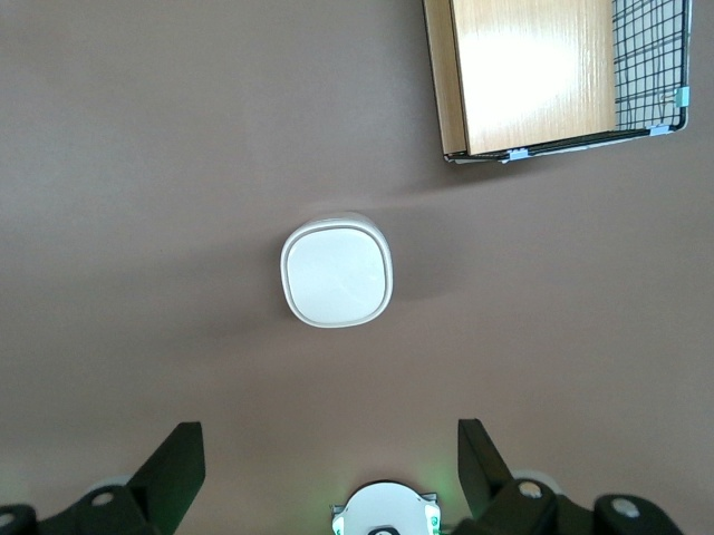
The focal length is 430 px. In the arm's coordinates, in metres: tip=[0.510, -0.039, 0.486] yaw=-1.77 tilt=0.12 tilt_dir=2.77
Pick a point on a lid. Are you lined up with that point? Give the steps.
Lid: at (338, 275)
Going straight down, the gripper lands at: (360, 238)
Gap right in the image ≈ -0.027 m
Gap up in the image ≈ -0.044 m
Image right, in the arm's axes = (cos(yaw), sin(yaw)) = (cos(-1.77), sin(-1.77)) = (-0.198, -0.980)
Image up, in the arm's axes = (-sin(yaw), cos(yaw)) = (0.980, -0.198)
Move = gap right · image right + gap up · image up = -0.027 · (-0.198, -0.980) + (-0.044) · (0.980, -0.198) = (-0.038, 0.035) m
Goal = tip + move = (0.510, -0.039) + (-0.038, 0.035) = (0.472, -0.004) m
Distance to move = √((-0.038)² + 0.035²) = 0.052 m
Lined up (within 0.02 m)? 0.052 ≥ 0.02, so no
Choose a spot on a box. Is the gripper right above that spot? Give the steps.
Box: at (547, 77)
Going straight down, the gripper lands at: (360, 238)
Gap right in the image ≈ 0.196 m
Gap up in the image ≈ 0.169 m
Image right, in the arm's axes = (cos(yaw), sin(yaw)) = (cos(-1.77), sin(-1.77)) = (-0.198, -0.980)
Image up, in the arm's axes = (-sin(yaw), cos(yaw)) = (0.980, -0.198)
Move = gap right · image right + gap up · image up = 0.196 · (-0.198, -0.980) + 0.169 · (0.980, -0.198) = (0.127, -0.226) m
Goal = tip + move = (0.510, -0.039) + (0.127, -0.226) = (0.637, -0.265) m
Distance to move = √(0.127² + (-0.226)²) = 0.259 m
Lined up (within 0.02 m)? 0.259 ≥ 0.02, so no
